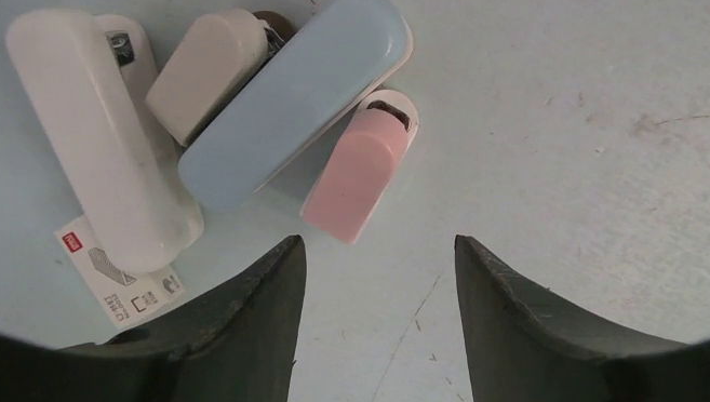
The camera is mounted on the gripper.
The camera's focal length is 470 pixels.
1. Which one is more distant from the lens: the glossy blue stapler at column 295, row 94 or the printed paper box at column 119, row 285?
the printed paper box
2. In this picture, how far from the camera is point column 39, row 318?
0.253m
3. I need to know which of point column 43, row 161 and the pink stapler at column 361, row 179 is farther from the camera.
point column 43, row 161
4. I need to know if point column 393, row 215 is closer than 0.3m to the camera. Return a boolean.
true
5. Say the depth of the white stapler at column 102, row 134.
0.175m
